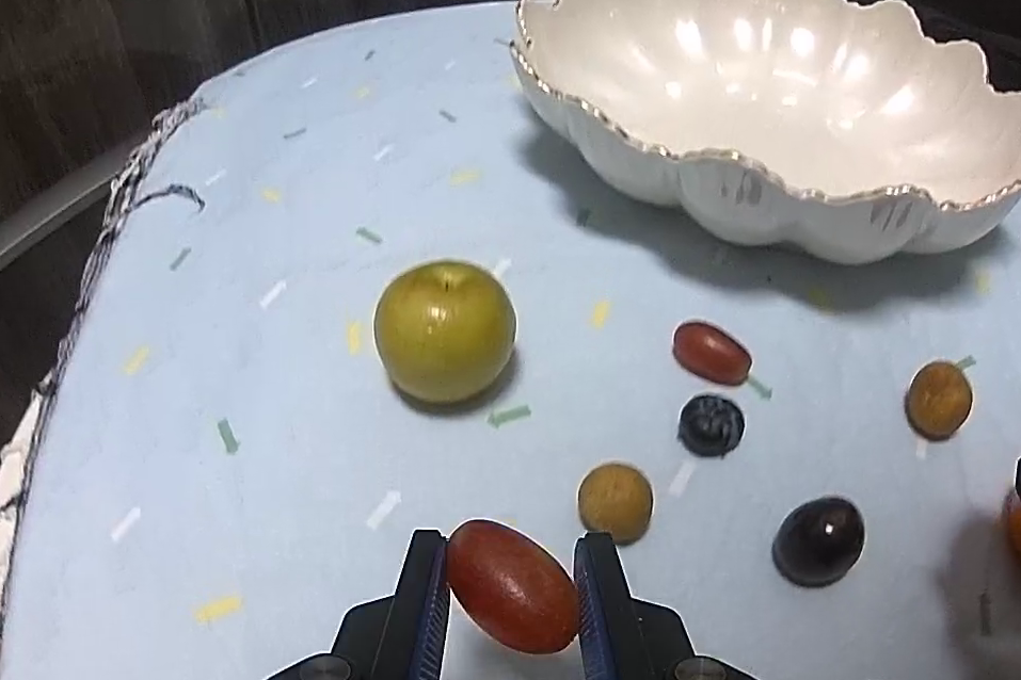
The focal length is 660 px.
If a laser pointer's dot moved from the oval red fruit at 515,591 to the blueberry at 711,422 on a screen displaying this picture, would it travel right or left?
right
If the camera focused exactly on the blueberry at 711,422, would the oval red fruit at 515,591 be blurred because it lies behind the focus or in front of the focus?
in front of the focus
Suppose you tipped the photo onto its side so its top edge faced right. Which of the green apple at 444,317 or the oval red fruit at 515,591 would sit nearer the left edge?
the oval red fruit
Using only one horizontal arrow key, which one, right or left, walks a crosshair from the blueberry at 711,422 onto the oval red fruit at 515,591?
left
